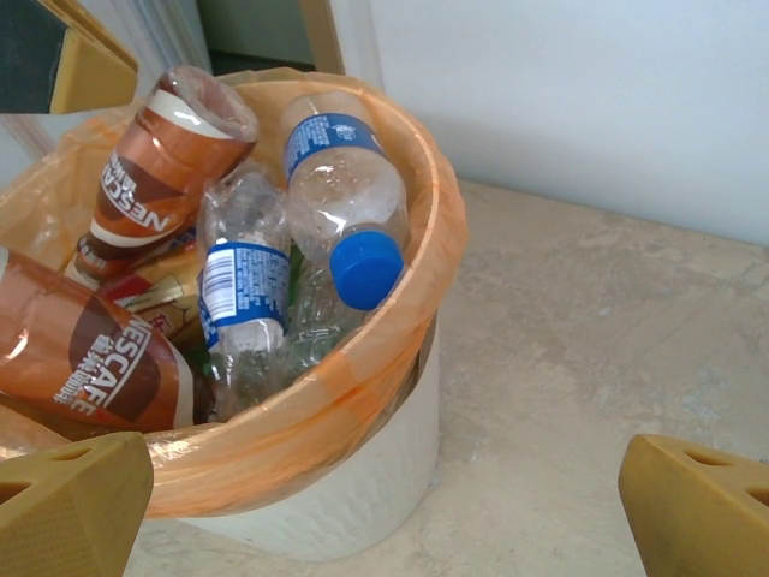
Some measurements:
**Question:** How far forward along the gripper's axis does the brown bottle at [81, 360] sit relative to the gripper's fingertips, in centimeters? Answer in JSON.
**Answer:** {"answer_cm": 9.8}

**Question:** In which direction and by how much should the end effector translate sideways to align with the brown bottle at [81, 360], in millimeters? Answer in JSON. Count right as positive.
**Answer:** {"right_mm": -133}

